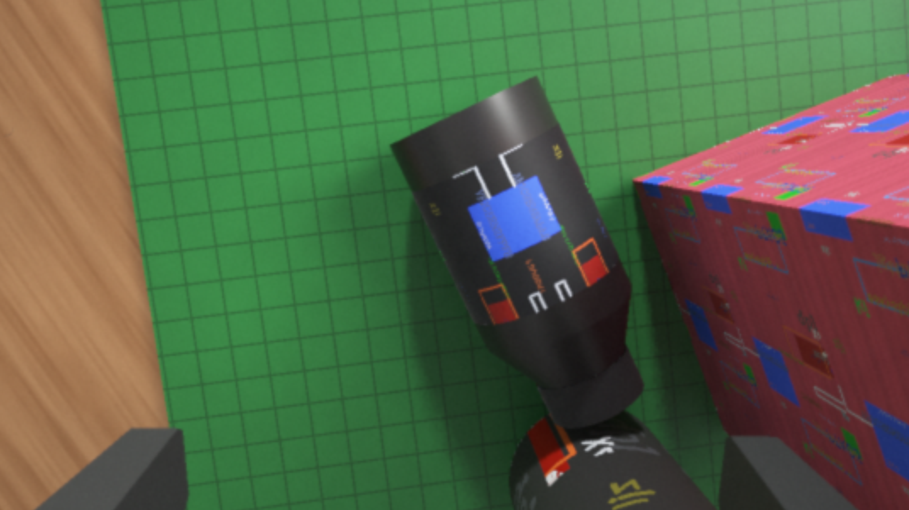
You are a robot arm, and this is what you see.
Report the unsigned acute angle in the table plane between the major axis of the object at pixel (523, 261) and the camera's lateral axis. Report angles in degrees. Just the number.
65
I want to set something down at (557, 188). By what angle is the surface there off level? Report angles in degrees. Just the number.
33
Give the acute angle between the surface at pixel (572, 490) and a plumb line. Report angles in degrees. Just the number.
0
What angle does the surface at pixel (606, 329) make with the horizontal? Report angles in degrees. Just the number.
38
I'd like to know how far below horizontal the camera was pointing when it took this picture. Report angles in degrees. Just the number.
81
